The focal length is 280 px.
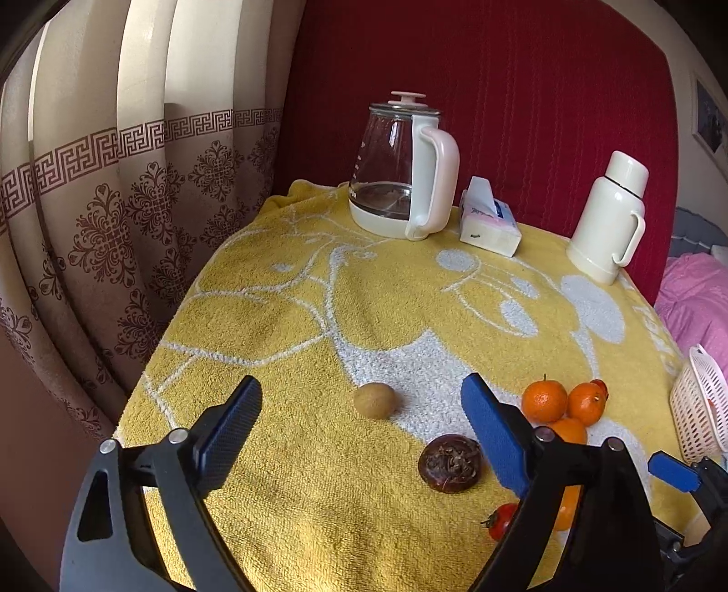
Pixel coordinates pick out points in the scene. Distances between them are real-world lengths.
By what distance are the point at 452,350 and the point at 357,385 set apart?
0.092m

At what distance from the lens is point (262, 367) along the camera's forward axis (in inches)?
8.02

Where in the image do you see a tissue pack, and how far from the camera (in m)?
[489, 223], 0.368 m

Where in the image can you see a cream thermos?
(608, 214)

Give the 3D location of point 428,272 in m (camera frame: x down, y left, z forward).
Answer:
(-0.032, -0.078, 0.316)

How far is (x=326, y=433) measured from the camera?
170 mm

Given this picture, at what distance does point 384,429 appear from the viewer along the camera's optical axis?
17.6 centimetres

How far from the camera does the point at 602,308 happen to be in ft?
1.002

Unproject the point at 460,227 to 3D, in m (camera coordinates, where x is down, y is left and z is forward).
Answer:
(-0.111, -0.152, 0.400)

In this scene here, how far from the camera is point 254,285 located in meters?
0.269

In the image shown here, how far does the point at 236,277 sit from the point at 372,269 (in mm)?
148

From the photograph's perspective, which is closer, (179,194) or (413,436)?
(413,436)

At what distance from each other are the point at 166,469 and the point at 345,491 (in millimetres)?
119

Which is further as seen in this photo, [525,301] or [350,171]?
[350,171]

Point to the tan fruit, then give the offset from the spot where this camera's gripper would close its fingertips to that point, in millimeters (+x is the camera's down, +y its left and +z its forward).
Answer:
[374, 400], offset (29, -9, 42)

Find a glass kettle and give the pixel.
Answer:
(401, 182)

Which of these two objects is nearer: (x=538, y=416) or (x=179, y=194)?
(x=538, y=416)

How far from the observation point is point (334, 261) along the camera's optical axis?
301mm

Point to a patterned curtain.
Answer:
(114,228)

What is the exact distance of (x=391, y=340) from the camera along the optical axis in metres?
0.240

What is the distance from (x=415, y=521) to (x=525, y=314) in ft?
0.813

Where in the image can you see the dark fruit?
(451,462)

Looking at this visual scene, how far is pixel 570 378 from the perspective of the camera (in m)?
0.215
